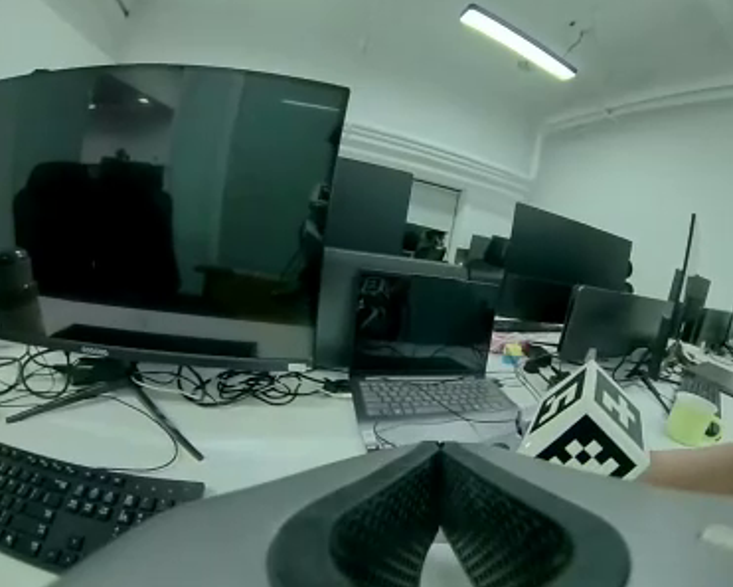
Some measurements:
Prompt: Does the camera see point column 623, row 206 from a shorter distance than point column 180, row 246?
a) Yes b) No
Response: b

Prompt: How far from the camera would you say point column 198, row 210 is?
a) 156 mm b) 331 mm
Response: b

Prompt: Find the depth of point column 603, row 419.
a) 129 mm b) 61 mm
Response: a

